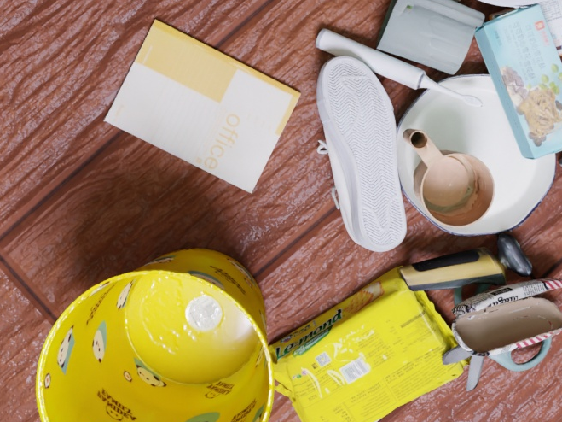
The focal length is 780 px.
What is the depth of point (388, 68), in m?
0.947
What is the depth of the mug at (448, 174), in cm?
91.7
